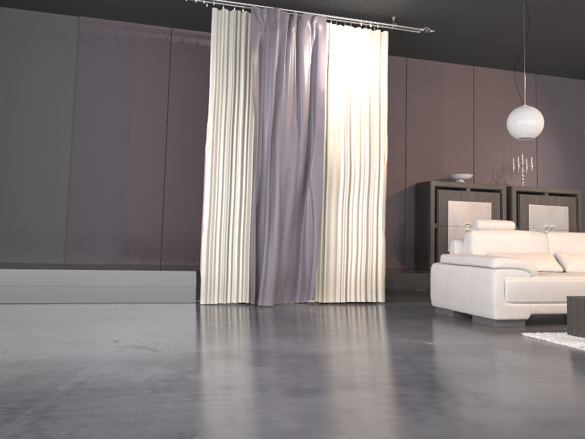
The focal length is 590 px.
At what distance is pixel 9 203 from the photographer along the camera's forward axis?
613 centimetres

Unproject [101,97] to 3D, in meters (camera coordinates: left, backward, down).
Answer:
(2.09, -6.40, -1.33)

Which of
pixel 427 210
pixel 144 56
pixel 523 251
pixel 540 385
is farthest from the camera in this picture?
pixel 427 210

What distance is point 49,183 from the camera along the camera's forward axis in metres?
6.25

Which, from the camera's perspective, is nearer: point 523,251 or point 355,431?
point 355,431

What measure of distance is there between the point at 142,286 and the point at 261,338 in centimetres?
212

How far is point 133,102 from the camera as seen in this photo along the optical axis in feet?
21.3

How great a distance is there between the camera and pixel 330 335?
3.96 metres

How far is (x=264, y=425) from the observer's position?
2.04m

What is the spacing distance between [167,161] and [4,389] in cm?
442

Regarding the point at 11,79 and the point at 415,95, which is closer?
the point at 11,79

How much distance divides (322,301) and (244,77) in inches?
91.6

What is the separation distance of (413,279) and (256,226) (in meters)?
1.89

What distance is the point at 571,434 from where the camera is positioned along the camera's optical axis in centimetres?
205

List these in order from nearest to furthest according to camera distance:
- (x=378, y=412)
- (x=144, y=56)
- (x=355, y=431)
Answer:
(x=355, y=431)
(x=378, y=412)
(x=144, y=56)

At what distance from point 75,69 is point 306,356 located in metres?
4.61

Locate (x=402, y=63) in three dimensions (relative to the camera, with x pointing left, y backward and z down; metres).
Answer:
(-1.41, -7.53, -2.01)

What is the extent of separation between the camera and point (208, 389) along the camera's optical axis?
2.49m

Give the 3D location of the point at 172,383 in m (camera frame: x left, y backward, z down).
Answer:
(0.51, -2.56, 0.70)

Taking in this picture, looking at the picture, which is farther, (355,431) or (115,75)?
(115,75)

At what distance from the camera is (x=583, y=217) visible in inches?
327

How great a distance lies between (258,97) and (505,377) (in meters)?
3.62

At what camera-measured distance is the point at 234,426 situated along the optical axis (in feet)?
6.62
